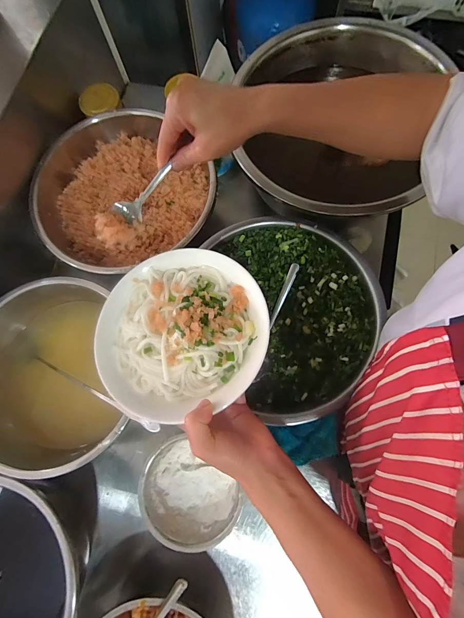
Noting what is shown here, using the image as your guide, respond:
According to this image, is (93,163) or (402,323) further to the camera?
(93,163)

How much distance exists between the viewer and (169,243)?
0.505 metres

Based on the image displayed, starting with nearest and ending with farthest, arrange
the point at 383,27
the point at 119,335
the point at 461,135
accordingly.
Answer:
the point at 461,135, the point at 119,335, the point at 383,27

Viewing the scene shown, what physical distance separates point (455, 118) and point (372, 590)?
40.4 cm

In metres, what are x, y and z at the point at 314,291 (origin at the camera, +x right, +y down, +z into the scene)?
(0.121, -0.026, 0.433)

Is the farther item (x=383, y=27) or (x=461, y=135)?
(x=383, y=27)

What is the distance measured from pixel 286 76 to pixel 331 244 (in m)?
0.327

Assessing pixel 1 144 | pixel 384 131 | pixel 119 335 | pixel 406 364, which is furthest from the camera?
pixel 1 144

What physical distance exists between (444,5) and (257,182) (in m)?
1.048

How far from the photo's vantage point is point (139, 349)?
0.345 m

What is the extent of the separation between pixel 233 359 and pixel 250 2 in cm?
144.3

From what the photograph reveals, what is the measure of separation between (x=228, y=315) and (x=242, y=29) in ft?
4.620

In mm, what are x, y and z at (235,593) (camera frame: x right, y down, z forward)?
(6, 419, 435)

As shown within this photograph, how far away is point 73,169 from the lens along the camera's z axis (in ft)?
1.757

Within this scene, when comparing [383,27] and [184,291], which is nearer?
[184,291]

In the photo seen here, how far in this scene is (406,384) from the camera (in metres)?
0.202

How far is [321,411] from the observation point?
377mm

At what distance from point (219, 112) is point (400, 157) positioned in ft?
0.671

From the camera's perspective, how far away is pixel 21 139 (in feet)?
1.717

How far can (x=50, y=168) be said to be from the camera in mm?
552

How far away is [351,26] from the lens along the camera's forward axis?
46.9 centimetres

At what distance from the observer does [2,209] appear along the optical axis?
522 millimetres

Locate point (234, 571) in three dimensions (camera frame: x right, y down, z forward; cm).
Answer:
(0.3, 39.1, 44.1)
